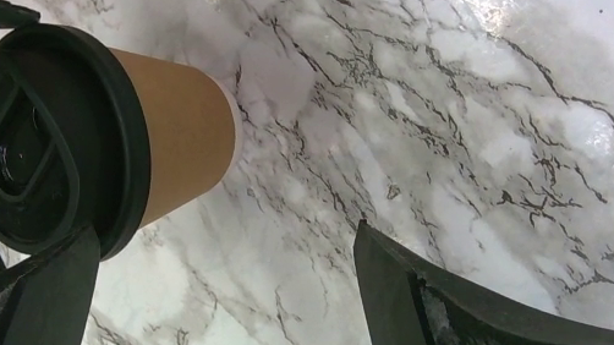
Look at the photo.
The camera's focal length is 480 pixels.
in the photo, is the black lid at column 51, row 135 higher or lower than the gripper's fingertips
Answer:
Higher.
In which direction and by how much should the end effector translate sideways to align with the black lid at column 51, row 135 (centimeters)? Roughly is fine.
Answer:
5 cm to the left.
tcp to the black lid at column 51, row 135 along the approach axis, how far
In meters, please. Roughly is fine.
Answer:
~0.02 m.
